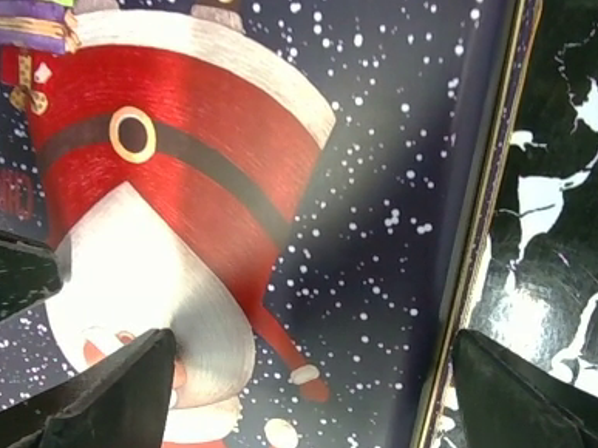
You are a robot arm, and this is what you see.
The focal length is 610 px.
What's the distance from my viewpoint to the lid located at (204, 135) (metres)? Its depth is about 0.134 m.
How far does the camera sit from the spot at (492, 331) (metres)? Roughly 0.193 m.
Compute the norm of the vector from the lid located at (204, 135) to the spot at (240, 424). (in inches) Looks like 2.8 in.
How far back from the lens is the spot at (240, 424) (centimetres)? It's roughly 15.0 cm from the lens.
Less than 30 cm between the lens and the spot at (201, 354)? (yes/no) yes
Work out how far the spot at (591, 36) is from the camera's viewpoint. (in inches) 6.4 in, roughly.
